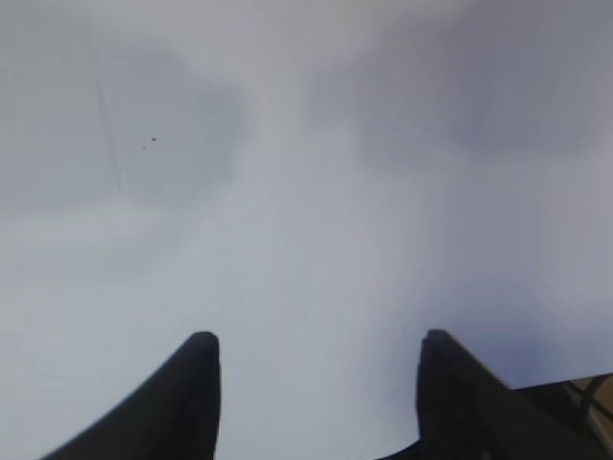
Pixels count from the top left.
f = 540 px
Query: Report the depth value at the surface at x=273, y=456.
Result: ~252 mm
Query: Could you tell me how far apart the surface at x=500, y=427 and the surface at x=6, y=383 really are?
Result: ~211 mm
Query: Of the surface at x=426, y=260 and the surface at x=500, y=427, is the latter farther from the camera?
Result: Nope
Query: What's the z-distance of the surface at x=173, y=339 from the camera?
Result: ~233 mm
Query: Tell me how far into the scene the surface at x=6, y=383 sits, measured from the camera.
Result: ~225 mm
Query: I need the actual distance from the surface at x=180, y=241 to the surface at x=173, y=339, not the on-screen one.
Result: ~42 mm
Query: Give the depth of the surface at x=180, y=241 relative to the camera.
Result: ~226 mm
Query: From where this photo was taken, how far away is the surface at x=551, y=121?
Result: ~241 mm
